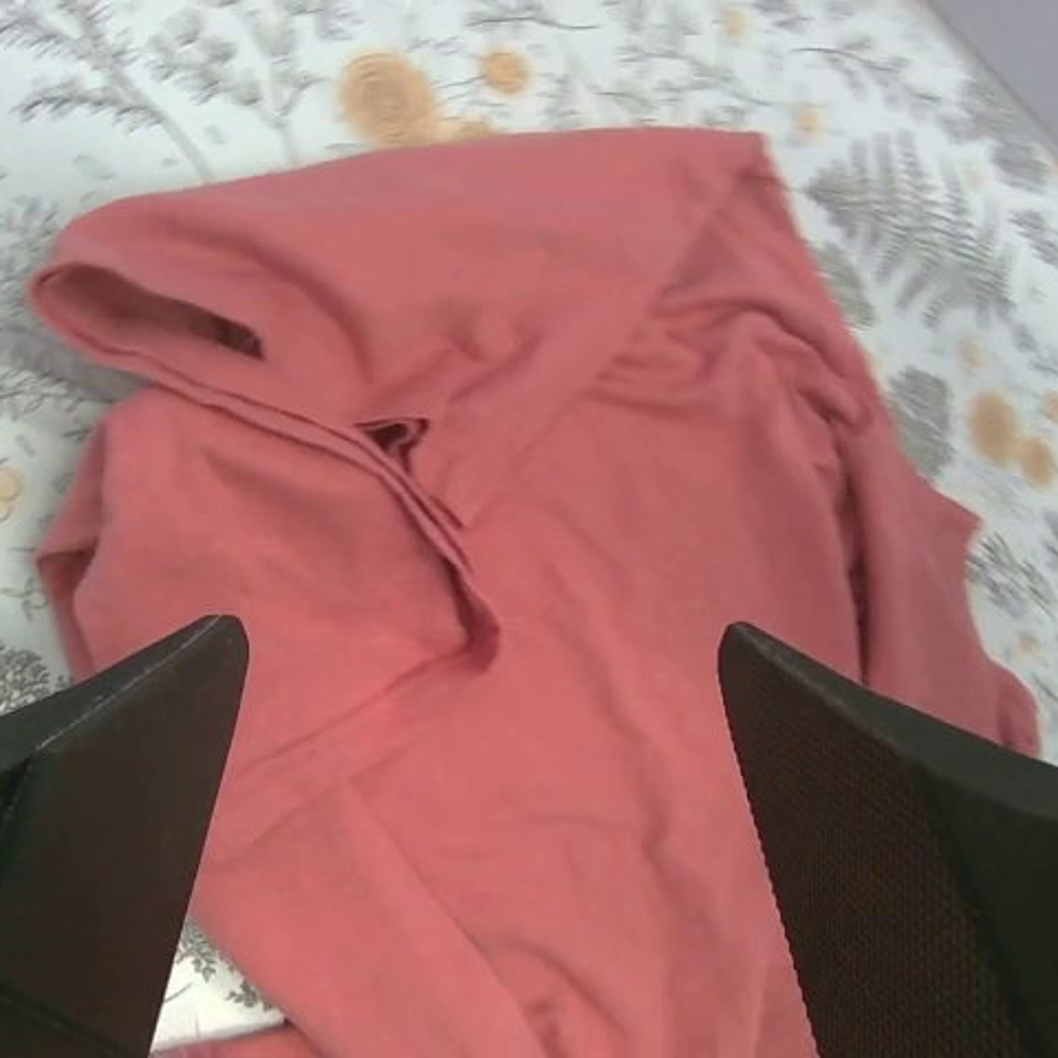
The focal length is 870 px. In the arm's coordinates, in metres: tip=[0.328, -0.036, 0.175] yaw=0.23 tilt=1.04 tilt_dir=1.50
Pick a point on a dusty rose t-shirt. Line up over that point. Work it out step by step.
Dusty rose t-shirt: at (508, 417)
Where the gripper would land: (277, 630)
Gap right in the picture ≈ 0.091 m
Gap up in the picture ≈ 0.081 m
Picture right, in the arm's axes = (cos(yaw), sin(yaw)) = (cos(0.23), sin(0.23)) = (0.974, 0.228)
Picture up, in the arm's axes = (-sin(yaw), cos(yaw)) = (-0.228, 0.974)
Move = gap right * picture right + gap up * picture up = 0.091 * (0.974, 0.228) + 0.081 * (-0.228, 0.974) = (0.070, 0.100) m
New position = tip + move = (0.328, -0.036) + (0.070, 0.100) = (0.398, 0.064) m
Distance to move = sqrt(0.070^2 + 0.100^2) = 0.122 m
Lined up to begin with (within 0.02 m)? 0.122 >= 0.02, so no
